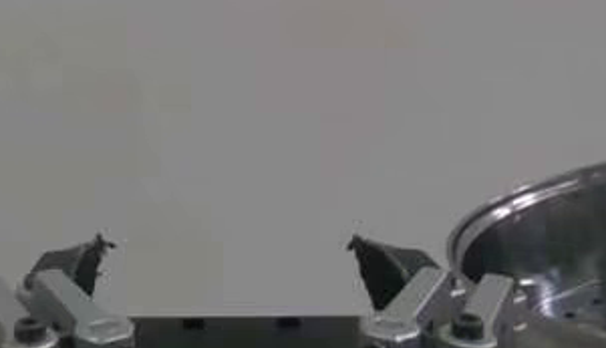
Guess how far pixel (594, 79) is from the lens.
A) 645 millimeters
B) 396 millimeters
A)
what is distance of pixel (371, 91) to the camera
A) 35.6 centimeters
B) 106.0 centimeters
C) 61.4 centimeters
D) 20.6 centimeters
C)
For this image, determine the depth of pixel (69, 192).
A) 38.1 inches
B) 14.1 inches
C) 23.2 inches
C)
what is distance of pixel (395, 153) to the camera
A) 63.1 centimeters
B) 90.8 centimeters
A)
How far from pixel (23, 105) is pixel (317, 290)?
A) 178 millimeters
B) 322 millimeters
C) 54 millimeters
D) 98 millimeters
B)
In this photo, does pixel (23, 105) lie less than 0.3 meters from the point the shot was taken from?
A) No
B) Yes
A)
